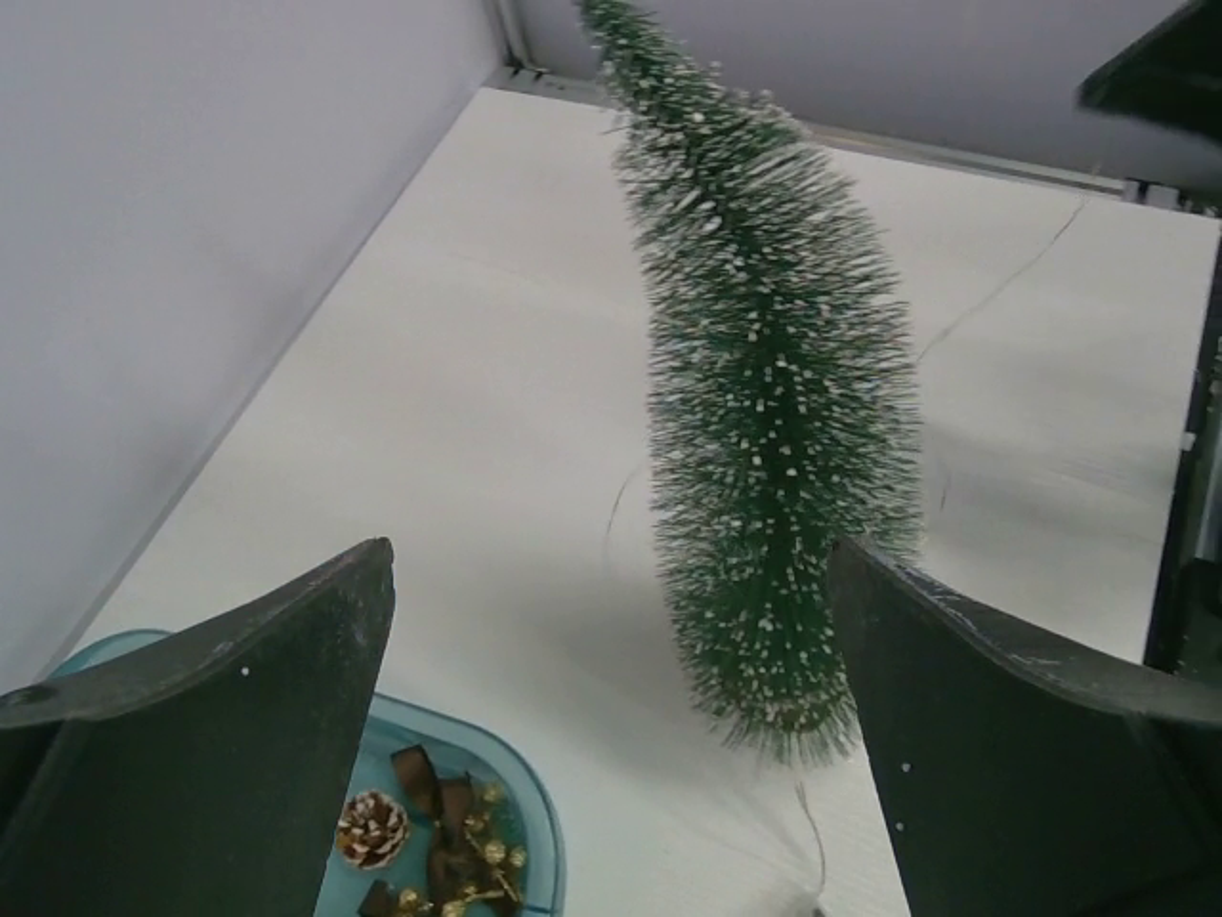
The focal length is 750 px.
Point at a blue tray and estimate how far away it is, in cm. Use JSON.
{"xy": [461, 746], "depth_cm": 41.8}
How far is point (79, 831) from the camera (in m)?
0.063
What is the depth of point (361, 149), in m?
0.707
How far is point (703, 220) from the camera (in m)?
0.225
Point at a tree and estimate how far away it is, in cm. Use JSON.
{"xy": [783, 373], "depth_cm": 26.1}
